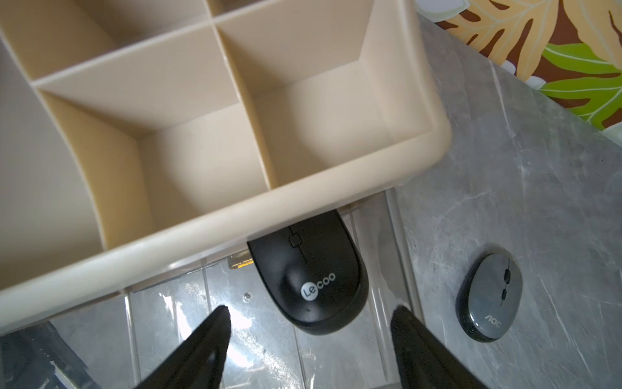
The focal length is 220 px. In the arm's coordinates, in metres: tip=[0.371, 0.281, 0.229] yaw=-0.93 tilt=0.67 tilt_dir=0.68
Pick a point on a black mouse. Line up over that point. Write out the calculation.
Black mouse: at (313, 279)
Going straight down, the gripper lands at: (312, 303)
Gap right in the image ≈ 0.000 m
Gap up in the image ≈ 0.012 m
Image right, in the arm's axes = (cos(yaw), sin(yaw)) = (cos(-0.93), sin(-0.93)) = (0.598, -0.802)
Image up, in the arm's axes = (-sin(yaw), cos(yaw)) = (0.802, 0.598)
Move = gap right × image right + gap up × image up = 0.000 × (0.598, -0.802) + 0.012 × (0.802, 0.598) = (0.010, 0.007) m
Goal = tip + move = (0.371, 0.281) + (0.010, 0.007) = (0.381, 0.288) m
Distance to move = √(0.010² + 0.007²) = 0.012 m
Lined up before moving (within 0.02 m)? 0.012 < 0.02, so yes
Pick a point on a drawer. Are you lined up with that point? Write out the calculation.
Drawer: at (188, 303)
Going straight down, the gripper lands at: (312, 303)
Gap right in the image ≈ -0.176 m
Gap up in the image ≈ -0.051 m
Image right, in the arm's axes = (cos(yaw), sin(yaw)) = (cos(-0.93), sin(-0.93)) = (0.598, -0.802)
Image up, in the arm's axes = (-sin(yaw), cos(yaw)) = (0.802, 0.598)
Move = gap right × image right + gap up × image up = -0.176 × (0.598, -0.802) + (-0.051) × (0.802, 0.598) = (-0.146, 0.111) m
Goal = tip + move = (0.371, 0.281) + (-0.146, 0.111) = (0.225, 0.392) m
Distance to move = √((-0.146)² + 0.111²) = 0.183 m
Lined up (within 0.02 m)? 0.183 ≥ 0.02, so no
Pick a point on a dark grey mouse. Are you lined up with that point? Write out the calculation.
Dark grey mouse: at (489, 296)
Going straight down, the gripper lands at: (312, 303)
Gap right in the image ≈ 0.215 m
Gap up in the image ≈ -0.027 m (measured in the arm's xy plane; from this camera angle, the point appears above the landing spot)
Image right, in the arm's axes = (cos(yaw), sin(yaw)) = (cos(-0.93), sin(-0.93)) = (0.598, -0.802)
Image up, in the arm's axes = (-sin(yaw), cos(yaw)) = (0.802, 0.598)
Move = gap right × image right + gap up × image up = 0.215 × (0.598, -0.802) + (-0.027) × (0.802, 0.598) = (0.107, -0.189) m
Goal = tip + move = (0.371, 0.281) + (0.107, -0.189) = (0.478, 0.092) m
Distance to move = √(0.107² + (-0.189)²) = 0.217 m
Lined up (within 0.02 m)? 0.217 ≥ 0.02, so no
